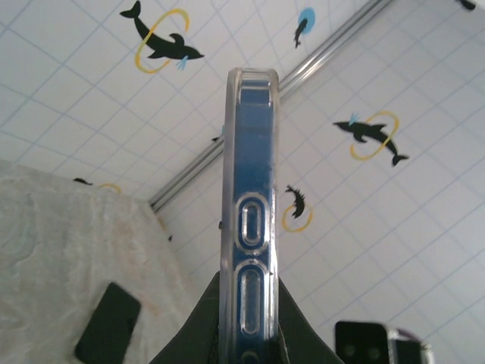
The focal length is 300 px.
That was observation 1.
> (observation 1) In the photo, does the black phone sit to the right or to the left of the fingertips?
Left
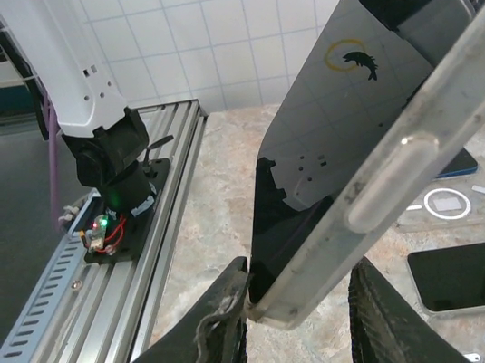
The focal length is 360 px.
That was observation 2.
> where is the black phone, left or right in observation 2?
Right
